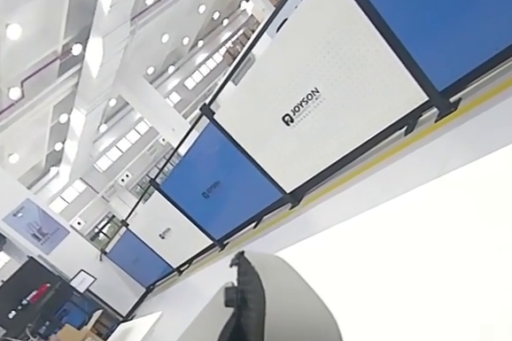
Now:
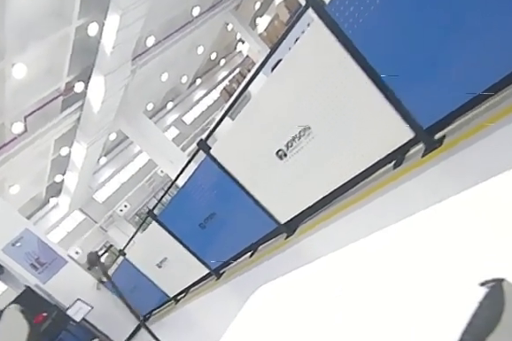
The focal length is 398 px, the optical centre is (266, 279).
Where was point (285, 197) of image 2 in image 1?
[291, 165]
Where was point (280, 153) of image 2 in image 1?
[286, 119]
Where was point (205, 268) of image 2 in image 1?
[209, 239]
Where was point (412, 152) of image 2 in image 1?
[424, 117]
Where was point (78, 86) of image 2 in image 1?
[75, 48]
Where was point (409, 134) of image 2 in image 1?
[423, 97]
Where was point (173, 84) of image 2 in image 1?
[174, 46]
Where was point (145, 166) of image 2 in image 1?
[146, 134]
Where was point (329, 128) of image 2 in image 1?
[339, 91]
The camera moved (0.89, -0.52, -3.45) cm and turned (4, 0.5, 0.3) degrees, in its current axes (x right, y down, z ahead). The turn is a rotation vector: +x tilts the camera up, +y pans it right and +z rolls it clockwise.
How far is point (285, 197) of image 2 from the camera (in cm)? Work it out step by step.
Same point in image 1: (291, 165)
Lens distortion: small
Corrected for the turn = (291, 165) rotated by (-4, -0.5, -0.3) degrees = (287, 194)
Shift in y = 194 - 197 = -3 px, too small to triangulate
Estimated depth: about 302.0 cm
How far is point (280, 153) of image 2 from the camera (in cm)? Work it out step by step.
Same point in image 1: (286, 119)
Lens distortion: small
Corrected for the turn = (286, 119) rotated by (-4, -0.5, -0.3) degrees = (281, 150)
Shift in y = 150 - 153 = -3 px, too small to triangulate
Estimated depth: about 275.4 cm
